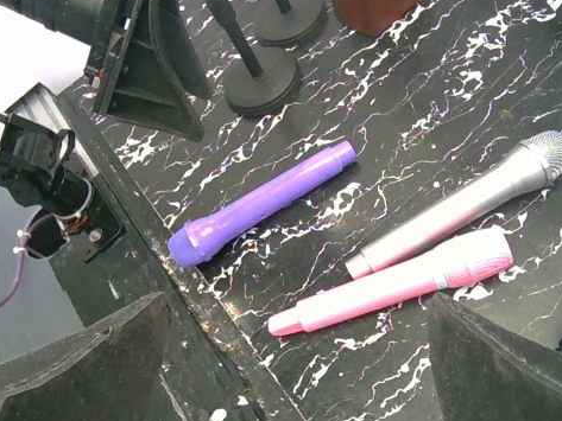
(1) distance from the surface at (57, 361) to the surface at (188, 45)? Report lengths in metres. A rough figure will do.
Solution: 0.41 metres
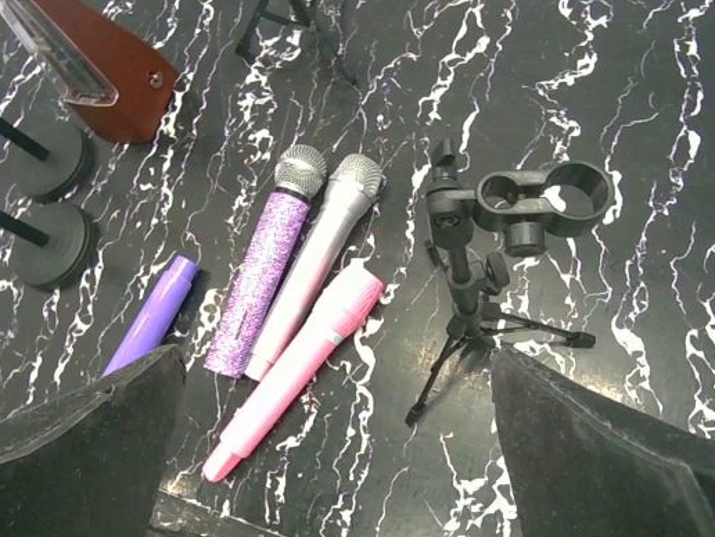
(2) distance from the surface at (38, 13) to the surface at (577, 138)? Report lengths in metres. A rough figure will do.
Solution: 0.53 metres
